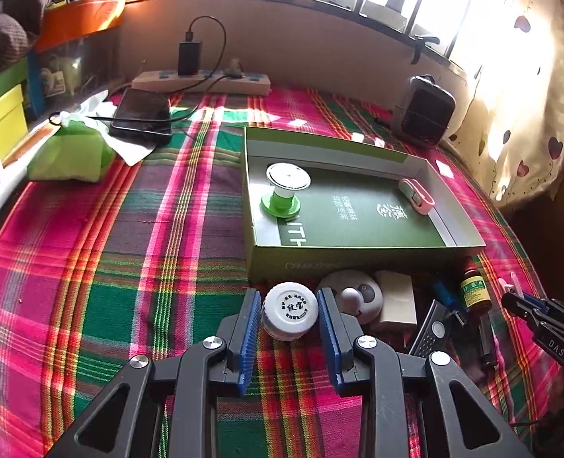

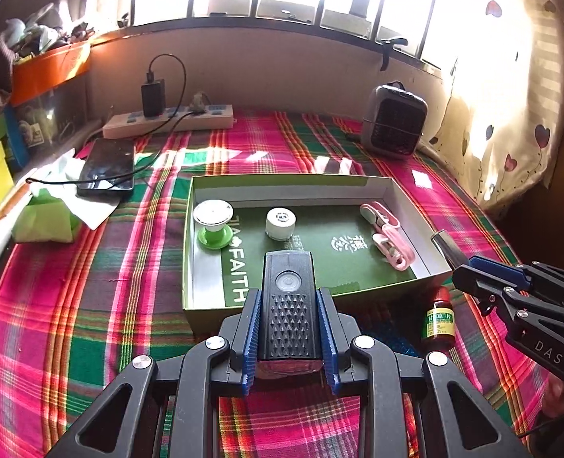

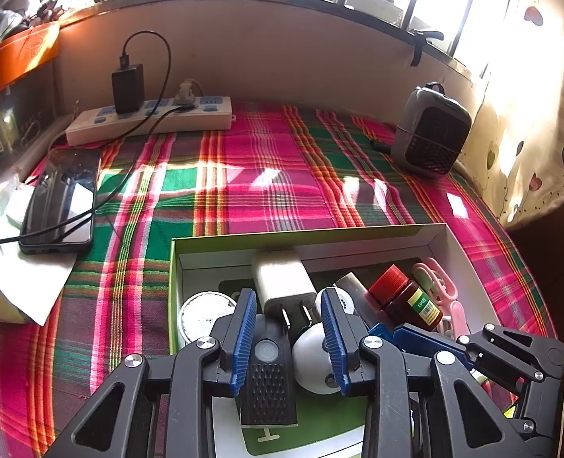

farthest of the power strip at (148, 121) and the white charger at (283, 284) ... The power strip.
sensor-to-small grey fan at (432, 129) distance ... 281mm.
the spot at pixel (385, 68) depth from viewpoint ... 378mm.
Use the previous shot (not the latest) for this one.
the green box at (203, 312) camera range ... 140mm.
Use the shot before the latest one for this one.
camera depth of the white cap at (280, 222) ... 226mm.
